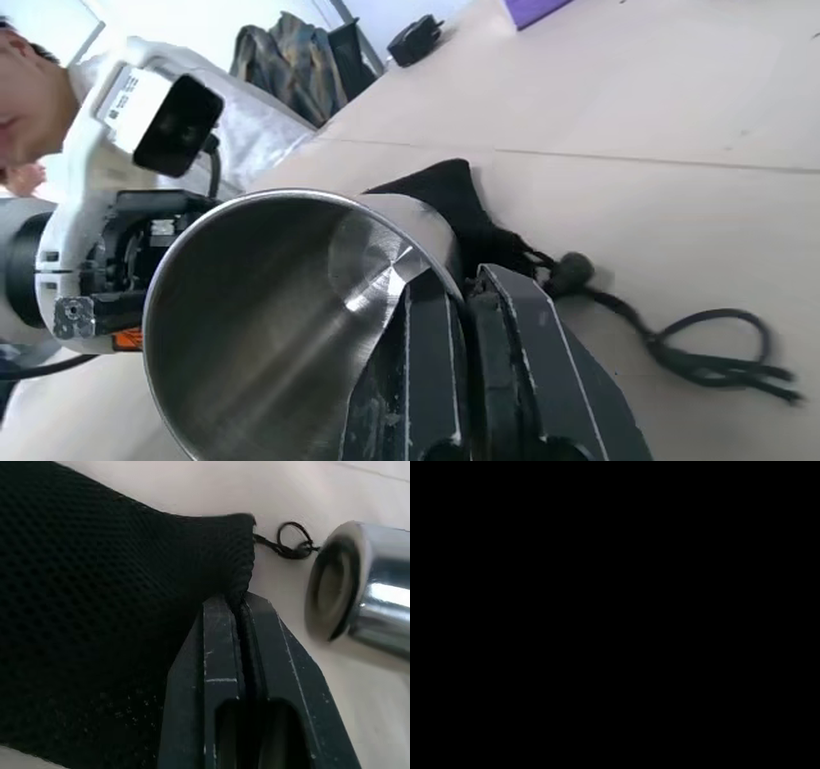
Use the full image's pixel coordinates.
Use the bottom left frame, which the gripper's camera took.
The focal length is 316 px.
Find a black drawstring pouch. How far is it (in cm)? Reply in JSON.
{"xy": [83, 619], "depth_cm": 8.5}
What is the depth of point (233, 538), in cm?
11.8
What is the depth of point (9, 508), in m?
0.086
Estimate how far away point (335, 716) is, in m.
0.056
